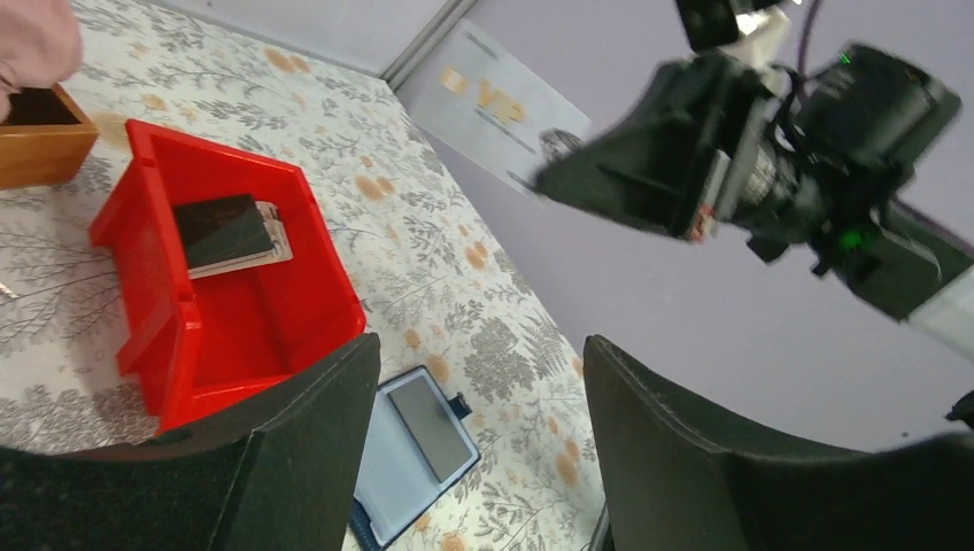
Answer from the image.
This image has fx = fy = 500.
is the card holder at pixel <420, 454> farther than 0.5 meters from the gripper fingertips, measured straight-line?

no

Quick one: left or right to line the gripper up with the dark card at pixel <221, 226>?

left

If the robot picked up the dark card at pixel <221, 226> and carried it over to the card holder at pixel <420, 454>, would it move up or down in the image?

down

